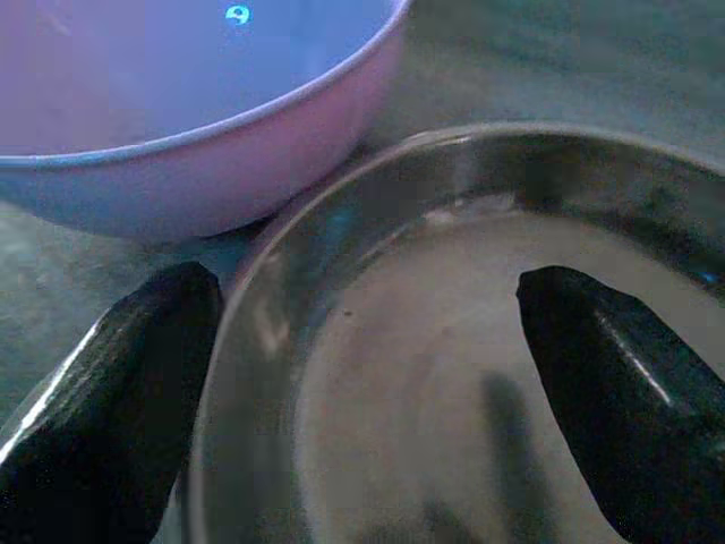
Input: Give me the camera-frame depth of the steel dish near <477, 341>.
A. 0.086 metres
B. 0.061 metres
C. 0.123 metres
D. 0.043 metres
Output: C. 0.123 metres
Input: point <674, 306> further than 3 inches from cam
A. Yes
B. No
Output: A. Yes
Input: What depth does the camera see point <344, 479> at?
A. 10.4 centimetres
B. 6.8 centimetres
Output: A. 10.4 centimetres
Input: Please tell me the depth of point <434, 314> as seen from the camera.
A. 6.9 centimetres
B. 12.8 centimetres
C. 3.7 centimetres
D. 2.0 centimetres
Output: B. 12.8 centimetres
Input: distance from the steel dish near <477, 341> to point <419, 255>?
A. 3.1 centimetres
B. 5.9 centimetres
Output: A. 3.1 centimetres
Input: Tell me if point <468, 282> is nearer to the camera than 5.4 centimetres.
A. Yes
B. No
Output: B. No
